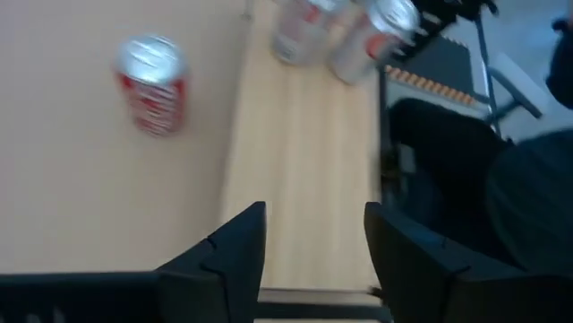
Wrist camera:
With depth held fixed, what translation aligns the gripper with the silver cans @ (372, 37)?

3.5 inches right, 3.2 inches up

Depth reading at the red can @ (153, 82)?

~10.4 inches

How far does the red can @ (153, 82) sit to either side of the jaws?

5.3 inches left

How far does the silver cans @ (372, 37) lie from the point of view of this shot?

~13.6 inches

